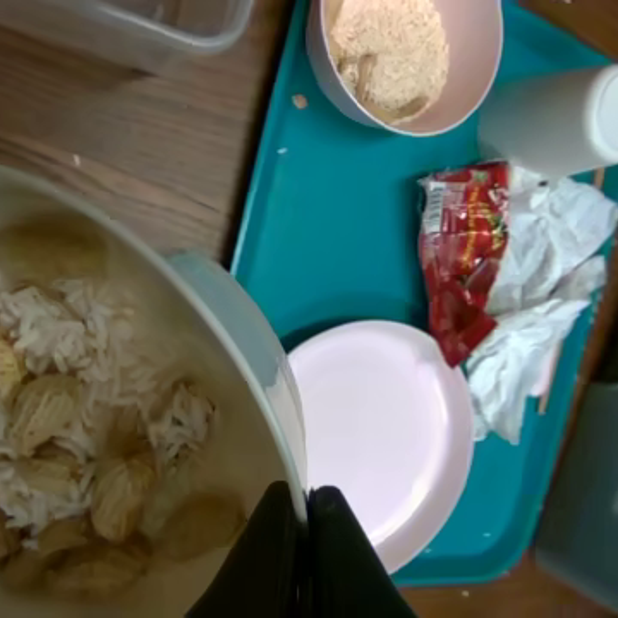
Check the length of the red wrapper. Roughly is fine. Probably 13 centimeters.
